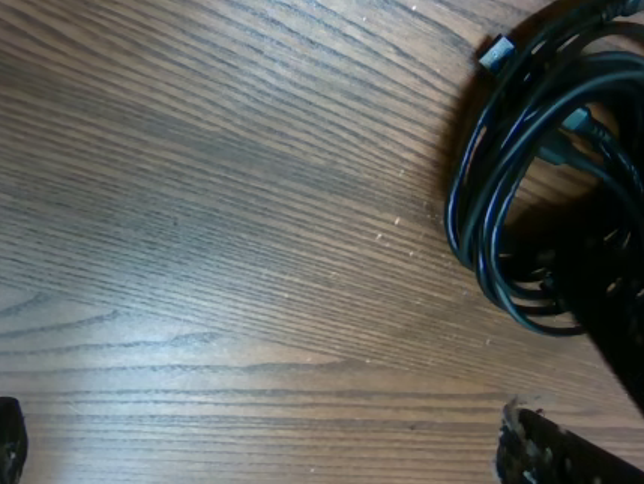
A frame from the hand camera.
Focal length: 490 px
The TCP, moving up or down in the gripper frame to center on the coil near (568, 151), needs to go 2.2 cm up.
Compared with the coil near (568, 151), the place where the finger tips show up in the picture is lower.
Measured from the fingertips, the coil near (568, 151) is 18.5 cm away.
